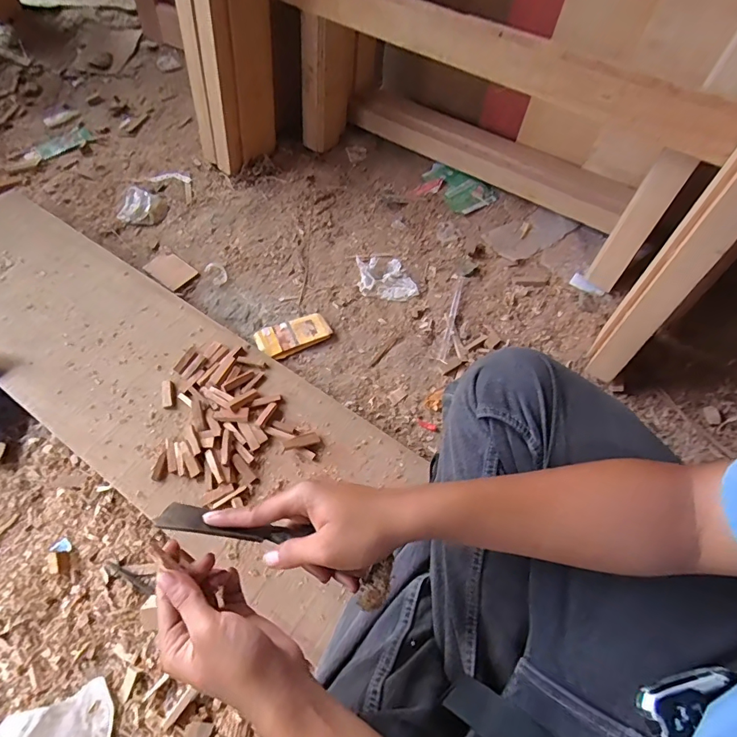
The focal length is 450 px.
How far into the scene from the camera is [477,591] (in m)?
0.408

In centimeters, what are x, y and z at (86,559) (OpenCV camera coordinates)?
(-37.9, 25.7, 60.1)

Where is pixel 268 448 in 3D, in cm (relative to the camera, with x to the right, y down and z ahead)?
(-14.1, 11.3, 63.4)

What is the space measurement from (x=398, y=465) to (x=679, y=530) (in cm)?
34.9

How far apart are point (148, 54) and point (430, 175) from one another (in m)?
0.868

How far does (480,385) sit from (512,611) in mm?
205

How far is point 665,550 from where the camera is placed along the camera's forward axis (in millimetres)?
340

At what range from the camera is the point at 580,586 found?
0.393m

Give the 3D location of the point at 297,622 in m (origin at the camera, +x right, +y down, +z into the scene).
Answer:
(-0.085, 0.302, 0.530)

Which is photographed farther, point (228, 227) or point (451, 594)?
point (228, 227)

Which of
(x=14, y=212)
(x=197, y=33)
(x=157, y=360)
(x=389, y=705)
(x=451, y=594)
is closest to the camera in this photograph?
(x=389, y=705)

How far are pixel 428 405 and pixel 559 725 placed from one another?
428mm

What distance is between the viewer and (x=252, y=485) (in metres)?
0.604

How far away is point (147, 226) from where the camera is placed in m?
0.910

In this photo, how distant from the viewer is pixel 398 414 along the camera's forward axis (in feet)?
2.319

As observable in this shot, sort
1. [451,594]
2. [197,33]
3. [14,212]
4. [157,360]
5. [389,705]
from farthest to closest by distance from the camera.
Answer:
[14,212], [197,33], [157,360], [451,594], [389,705]

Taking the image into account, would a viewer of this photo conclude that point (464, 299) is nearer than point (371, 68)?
Yes

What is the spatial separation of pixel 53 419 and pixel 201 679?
49.6 centimetres

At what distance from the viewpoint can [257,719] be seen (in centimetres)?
30.4

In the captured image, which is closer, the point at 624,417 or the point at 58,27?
the point at 624,417

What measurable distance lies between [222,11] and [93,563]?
874 mm

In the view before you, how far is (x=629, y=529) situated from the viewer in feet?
1.104

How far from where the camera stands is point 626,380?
0.738m
